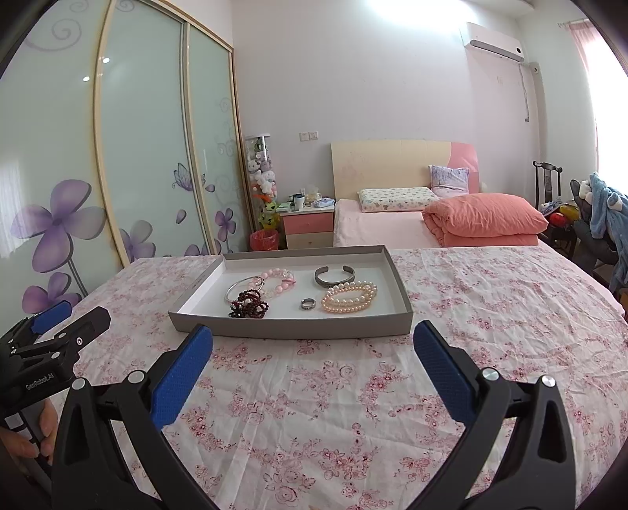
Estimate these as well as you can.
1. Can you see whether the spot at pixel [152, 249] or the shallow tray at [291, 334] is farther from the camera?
spot at pixel [152, 249]
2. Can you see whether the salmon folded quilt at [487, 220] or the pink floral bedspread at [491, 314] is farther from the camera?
salmon folded quilt
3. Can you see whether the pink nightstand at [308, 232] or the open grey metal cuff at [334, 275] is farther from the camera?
pink nightstand
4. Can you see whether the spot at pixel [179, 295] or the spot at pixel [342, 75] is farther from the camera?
spot at pixel [342, 75]
